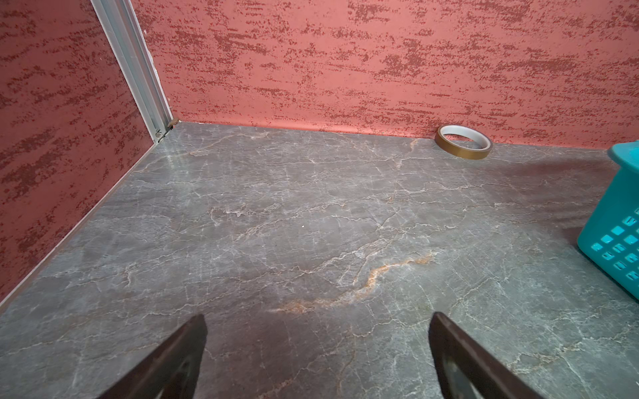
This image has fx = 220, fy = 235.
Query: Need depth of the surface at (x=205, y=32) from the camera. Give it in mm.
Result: Estimated at 349 millimeters.
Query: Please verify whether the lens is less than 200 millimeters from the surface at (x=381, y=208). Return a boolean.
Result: false
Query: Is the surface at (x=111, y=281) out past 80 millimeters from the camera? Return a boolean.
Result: true
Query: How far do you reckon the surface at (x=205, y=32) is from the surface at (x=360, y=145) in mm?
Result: Around 298 millimeters, point to point.
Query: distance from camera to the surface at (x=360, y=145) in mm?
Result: Its depth is about 392 millimeters.
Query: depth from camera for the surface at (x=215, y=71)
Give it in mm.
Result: Maybe 385 millimeters.
